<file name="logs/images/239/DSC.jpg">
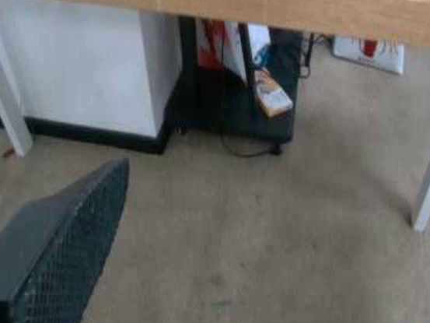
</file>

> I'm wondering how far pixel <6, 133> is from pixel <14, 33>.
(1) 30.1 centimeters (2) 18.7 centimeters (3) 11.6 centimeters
1
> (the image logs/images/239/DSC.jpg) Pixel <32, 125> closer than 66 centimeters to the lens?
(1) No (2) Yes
1
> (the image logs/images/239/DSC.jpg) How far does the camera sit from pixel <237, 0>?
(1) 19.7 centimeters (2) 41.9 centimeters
1
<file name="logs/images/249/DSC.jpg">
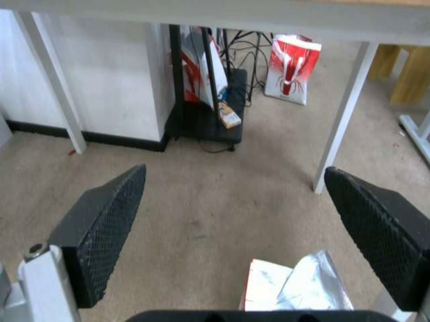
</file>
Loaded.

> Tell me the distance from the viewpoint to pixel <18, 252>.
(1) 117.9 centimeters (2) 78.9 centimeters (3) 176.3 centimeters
2
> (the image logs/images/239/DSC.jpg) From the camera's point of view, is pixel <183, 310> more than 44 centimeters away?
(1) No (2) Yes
2
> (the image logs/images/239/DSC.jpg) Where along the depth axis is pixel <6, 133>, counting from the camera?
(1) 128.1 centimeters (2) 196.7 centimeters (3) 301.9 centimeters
1
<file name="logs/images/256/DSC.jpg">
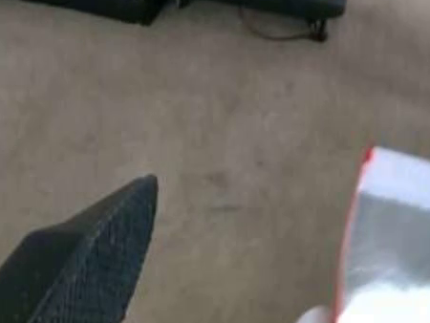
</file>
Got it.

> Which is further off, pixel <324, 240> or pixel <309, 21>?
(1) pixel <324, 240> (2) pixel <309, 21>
2
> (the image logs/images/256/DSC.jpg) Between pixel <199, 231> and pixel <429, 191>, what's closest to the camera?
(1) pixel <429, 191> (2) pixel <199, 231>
1
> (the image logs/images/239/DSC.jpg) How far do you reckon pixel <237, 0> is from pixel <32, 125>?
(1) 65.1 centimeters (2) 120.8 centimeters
2
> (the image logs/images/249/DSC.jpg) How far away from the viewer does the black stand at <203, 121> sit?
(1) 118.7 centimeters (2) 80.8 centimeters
1
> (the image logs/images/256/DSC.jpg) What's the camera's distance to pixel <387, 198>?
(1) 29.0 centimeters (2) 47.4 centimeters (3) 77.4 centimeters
1
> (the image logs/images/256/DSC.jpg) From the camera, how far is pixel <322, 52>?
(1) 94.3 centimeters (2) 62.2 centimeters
1
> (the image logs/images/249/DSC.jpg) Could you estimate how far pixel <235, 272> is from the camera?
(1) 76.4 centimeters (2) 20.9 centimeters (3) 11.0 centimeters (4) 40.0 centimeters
1
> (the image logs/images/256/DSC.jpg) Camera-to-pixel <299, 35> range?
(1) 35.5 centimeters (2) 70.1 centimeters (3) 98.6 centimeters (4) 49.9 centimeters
3
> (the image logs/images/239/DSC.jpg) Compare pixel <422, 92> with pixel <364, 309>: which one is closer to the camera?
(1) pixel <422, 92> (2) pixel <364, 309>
2
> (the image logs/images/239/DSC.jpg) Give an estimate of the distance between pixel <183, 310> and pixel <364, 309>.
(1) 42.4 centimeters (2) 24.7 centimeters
1
